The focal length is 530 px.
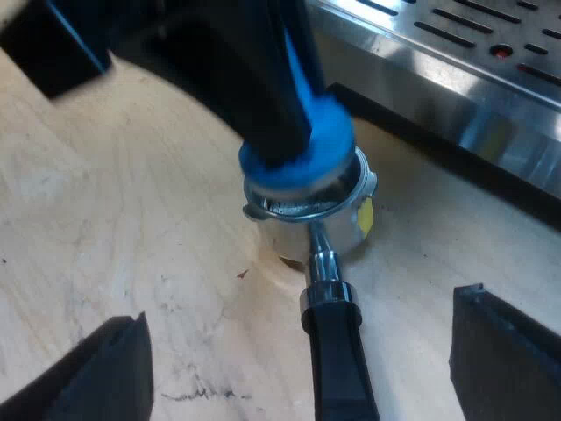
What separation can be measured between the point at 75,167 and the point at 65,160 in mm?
12

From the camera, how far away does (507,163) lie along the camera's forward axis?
0.836 ft

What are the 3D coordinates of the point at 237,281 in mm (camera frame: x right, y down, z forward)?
(-26, 31, 267)

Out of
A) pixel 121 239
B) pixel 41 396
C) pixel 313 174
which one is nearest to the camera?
pixel 41 396

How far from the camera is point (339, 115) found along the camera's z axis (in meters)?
0.222

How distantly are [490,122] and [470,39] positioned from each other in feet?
0.167

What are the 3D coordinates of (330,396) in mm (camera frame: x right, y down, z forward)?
(15, 65, 197)

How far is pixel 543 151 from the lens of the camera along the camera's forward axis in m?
0.237

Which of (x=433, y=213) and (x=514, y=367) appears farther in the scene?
(x=433, y=213)

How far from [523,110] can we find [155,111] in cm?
22.9

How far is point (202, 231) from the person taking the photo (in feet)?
0.954

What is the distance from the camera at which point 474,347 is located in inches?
3.91

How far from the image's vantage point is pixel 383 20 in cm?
29.2

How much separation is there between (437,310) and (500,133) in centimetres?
8.7

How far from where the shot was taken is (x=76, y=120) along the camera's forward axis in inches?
14.37

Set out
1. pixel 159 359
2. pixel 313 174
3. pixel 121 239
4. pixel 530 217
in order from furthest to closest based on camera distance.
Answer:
1. pixel 121 239
2. pixel 530 217
3. pixel 159 359
4. pixel 313 174

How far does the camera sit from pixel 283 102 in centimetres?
18.6

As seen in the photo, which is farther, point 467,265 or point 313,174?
point 467,265

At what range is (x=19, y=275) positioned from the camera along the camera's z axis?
0.941 feet

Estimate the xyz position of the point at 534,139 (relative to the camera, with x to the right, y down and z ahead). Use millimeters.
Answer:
(108, -36, 238)

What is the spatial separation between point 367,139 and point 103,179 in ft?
0.527

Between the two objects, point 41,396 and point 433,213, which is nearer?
point 41,396

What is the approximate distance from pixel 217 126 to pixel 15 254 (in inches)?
5.48
